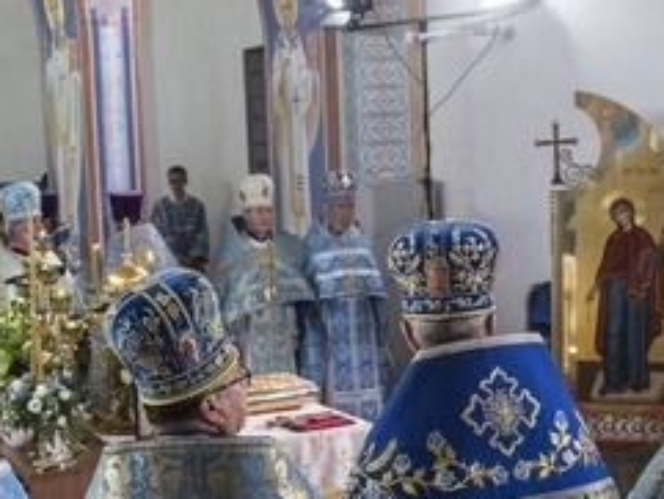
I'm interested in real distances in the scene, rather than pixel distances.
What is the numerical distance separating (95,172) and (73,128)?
0.41m

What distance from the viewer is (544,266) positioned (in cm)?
1083

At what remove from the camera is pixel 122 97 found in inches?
423

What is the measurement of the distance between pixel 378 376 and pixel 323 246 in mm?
1056

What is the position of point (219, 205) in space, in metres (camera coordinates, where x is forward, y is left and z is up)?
(16.12, 1.38, 0.53)

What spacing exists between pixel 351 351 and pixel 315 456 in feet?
14.9

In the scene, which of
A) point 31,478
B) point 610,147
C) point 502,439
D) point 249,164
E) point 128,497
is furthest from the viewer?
point 249,164

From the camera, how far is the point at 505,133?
36.3 ft

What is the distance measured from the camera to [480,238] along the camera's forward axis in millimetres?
2935

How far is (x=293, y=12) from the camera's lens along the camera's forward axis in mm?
11469

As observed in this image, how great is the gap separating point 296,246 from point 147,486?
762 centimetres

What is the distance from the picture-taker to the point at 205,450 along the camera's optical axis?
225 centimetres

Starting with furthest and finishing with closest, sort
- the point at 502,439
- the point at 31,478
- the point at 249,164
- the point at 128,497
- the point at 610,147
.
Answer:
the point at 249,164, the point at 610,147, the point at 31,478, the point at 502,439, the point at 128,497

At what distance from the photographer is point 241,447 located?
7.44 ft

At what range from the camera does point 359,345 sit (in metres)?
9.76

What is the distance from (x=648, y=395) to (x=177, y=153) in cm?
878

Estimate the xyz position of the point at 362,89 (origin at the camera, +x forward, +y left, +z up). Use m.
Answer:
(11.64, -0.24, 1.37)

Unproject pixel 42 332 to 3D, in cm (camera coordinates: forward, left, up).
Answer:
(508, 113, -32)

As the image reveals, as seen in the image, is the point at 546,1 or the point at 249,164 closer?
the point at 546,1

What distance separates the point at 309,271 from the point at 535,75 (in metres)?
2.47

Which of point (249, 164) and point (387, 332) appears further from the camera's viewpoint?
point (249, 164)

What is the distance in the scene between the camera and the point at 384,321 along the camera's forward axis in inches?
397

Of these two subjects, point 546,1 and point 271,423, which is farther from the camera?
point 546,1
